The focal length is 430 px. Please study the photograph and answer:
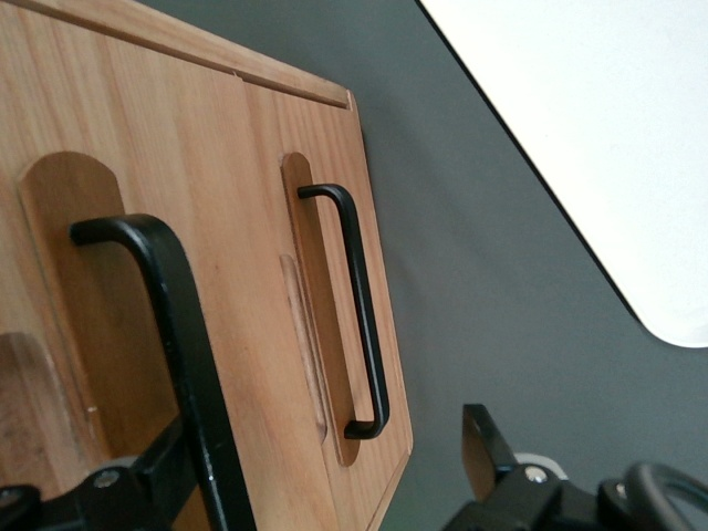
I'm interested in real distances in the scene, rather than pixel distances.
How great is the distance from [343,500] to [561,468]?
212mm

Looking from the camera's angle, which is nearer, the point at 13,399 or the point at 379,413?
the point at 13,399

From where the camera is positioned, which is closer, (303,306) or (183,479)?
(183,479)

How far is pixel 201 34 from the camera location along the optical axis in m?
0.200

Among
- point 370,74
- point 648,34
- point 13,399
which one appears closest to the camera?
point 13,399

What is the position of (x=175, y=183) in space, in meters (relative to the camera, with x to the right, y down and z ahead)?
(-0.075, -0.034, 0.173)

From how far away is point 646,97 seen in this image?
289 mm

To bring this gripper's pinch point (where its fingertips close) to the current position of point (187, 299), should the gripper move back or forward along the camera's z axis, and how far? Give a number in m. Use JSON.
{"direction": "back", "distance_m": 0.028}

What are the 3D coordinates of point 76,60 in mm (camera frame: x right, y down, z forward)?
(-93, -68, 139)

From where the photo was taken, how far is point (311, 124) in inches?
11.31

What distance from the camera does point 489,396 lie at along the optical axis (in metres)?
0.383

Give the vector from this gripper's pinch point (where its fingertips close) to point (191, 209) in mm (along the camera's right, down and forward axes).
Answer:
(-61, -77, 25)

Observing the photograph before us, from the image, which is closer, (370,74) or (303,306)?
(303,306)

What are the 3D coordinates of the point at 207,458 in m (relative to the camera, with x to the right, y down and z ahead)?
(-0.046, 0.058, 0.128)

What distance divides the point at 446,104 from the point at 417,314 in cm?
18.3

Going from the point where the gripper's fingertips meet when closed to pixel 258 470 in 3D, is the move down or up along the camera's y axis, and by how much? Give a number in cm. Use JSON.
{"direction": "down", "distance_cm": 4.3}

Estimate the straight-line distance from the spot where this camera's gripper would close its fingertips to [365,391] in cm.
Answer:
16.3

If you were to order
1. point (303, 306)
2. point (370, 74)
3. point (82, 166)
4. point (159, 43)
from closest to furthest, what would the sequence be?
point (82, 166) < point (159, 43) < point (303, 306) < point (370, 74)

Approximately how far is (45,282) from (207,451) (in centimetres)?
6.8

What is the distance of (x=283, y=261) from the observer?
0.241 m

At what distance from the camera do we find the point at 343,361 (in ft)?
0.948

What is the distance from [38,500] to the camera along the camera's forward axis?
0.095 metres

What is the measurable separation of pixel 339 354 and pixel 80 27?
8.49 inches

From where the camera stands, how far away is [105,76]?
0.148 meters

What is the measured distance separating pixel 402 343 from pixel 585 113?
24.2cm

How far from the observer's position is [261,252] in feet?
0.731

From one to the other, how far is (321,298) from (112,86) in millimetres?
162
